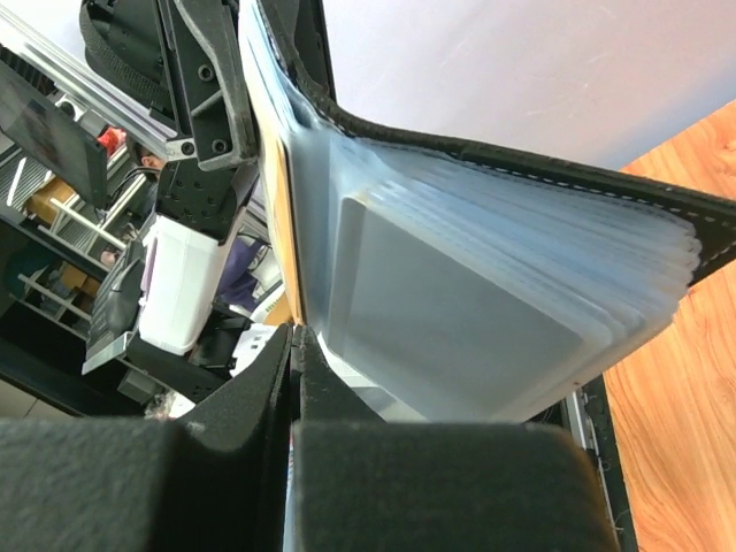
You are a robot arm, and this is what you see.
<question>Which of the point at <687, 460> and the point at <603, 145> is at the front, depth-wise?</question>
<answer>point at <687, 460></answer>
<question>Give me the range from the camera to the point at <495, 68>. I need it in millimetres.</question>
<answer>582</answer>
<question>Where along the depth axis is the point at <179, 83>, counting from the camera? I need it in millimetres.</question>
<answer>232</answer>
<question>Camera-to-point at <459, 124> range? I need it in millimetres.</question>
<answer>636</answer>
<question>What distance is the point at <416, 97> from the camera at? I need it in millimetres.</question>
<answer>618</answer>
